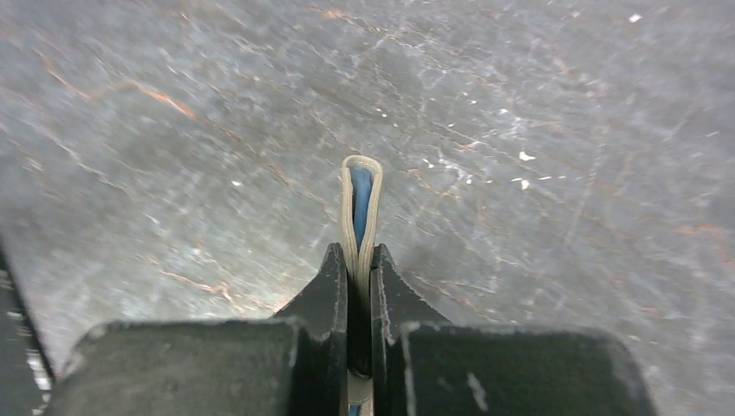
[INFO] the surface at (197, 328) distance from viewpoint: 34 millimetres.
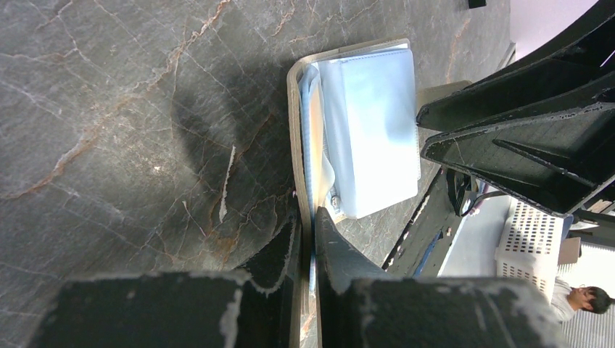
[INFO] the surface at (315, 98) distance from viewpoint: 161 millimetres.
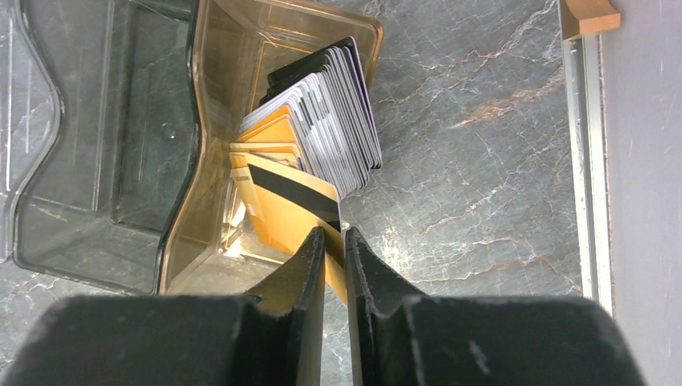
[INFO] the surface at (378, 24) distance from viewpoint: 205 millimetres.
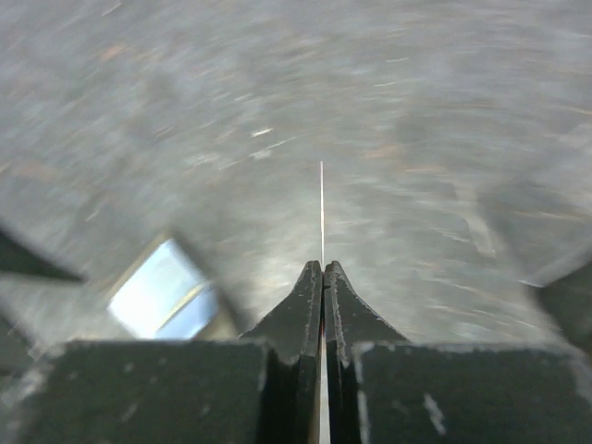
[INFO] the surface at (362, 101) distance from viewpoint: 394 millimetres.
